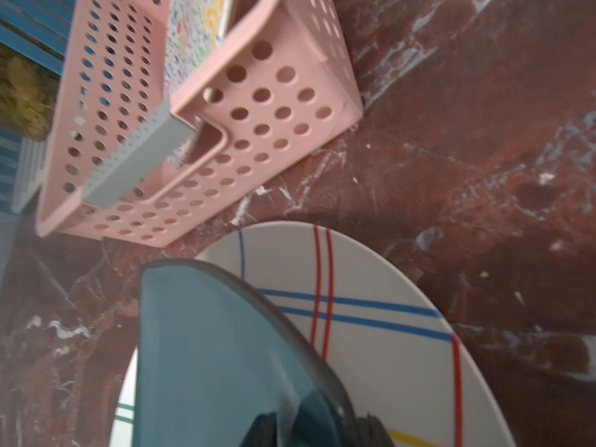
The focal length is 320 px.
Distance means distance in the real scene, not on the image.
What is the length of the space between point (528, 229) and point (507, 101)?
0.177ft

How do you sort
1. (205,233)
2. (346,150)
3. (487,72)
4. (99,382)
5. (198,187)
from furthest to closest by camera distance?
(99,382) → (205,233) → (198,187) → (346,150) → (487,72)

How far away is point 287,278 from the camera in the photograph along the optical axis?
17.6 cm

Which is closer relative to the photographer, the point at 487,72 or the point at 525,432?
the point at 525,432

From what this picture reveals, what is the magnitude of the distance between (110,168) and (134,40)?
0.810 ft

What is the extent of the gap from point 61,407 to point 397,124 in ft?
1.252

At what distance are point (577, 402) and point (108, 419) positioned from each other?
30.7cm

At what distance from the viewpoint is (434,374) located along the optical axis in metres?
0.116

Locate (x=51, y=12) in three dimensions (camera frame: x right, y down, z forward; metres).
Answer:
(-0.325, -0.260, 0.464)

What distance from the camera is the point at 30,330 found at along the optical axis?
0.420 metres

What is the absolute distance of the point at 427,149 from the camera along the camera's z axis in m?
0.153

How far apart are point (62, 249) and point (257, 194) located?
342 millimetres

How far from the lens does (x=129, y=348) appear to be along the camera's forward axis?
0.269 metres

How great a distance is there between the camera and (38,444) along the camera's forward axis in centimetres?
32.6

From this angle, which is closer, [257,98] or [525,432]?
[525,432]

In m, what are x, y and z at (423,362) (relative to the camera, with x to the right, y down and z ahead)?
(0.049, 0.051, 0.120)

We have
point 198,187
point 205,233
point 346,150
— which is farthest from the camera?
point 205,233

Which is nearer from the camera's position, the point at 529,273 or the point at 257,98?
the point at 529,273

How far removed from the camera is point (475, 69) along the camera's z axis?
149 mm

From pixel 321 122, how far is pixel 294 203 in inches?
1.87

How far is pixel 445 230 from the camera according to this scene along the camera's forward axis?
0.138 m

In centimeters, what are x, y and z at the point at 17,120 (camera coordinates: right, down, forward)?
(-41.7, -14.2, 51.6)

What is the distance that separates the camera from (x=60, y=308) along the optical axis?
378mm
